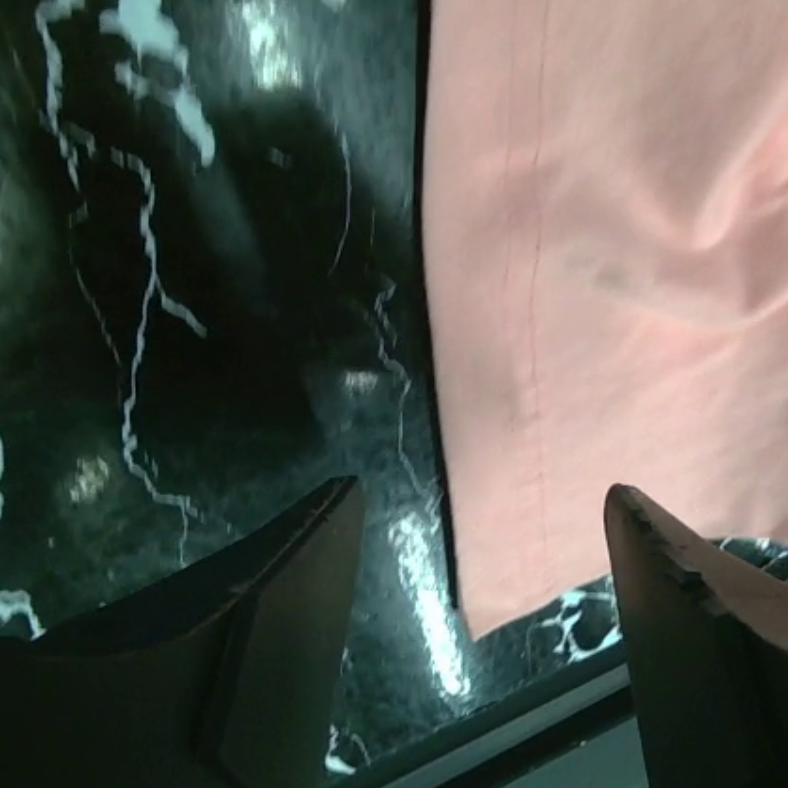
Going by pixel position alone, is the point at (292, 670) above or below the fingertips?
In the photo, the point at (292, 670) is below the fingertips.
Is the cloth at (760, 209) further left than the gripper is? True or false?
false
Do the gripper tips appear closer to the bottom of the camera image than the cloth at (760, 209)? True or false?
True.
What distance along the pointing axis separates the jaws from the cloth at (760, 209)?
About 60mm, forward only.
